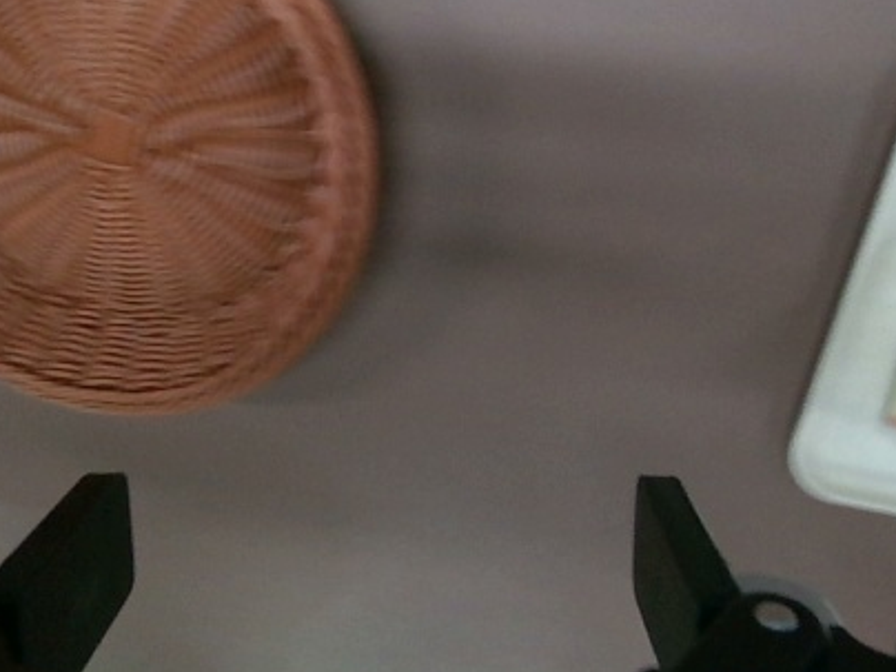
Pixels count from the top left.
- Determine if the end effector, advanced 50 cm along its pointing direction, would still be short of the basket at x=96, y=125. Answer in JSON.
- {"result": false}
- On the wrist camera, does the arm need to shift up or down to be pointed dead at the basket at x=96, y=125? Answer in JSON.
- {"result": "up"}
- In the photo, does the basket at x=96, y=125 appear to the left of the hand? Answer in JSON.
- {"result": true}
